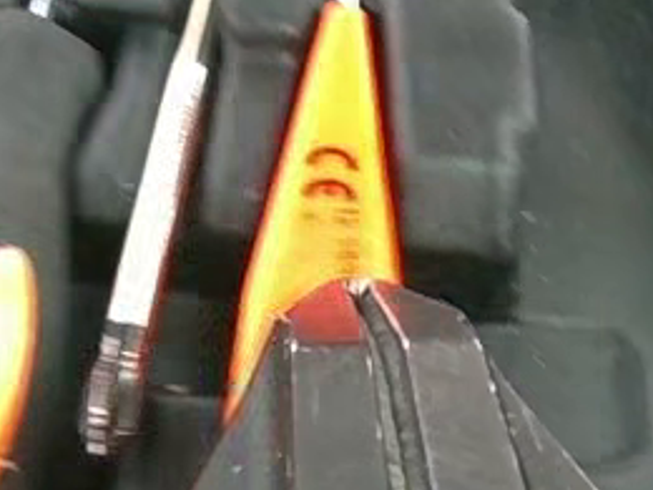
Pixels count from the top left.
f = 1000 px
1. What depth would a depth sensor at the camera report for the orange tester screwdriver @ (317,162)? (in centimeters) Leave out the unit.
11.8
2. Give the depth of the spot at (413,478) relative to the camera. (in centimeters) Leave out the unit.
7.0
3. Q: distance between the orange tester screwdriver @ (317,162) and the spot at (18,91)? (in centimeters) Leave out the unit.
3.8
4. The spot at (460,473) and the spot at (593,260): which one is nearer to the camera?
spot at (460,473)
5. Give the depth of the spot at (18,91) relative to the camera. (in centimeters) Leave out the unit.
12.1
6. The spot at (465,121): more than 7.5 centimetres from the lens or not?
yes
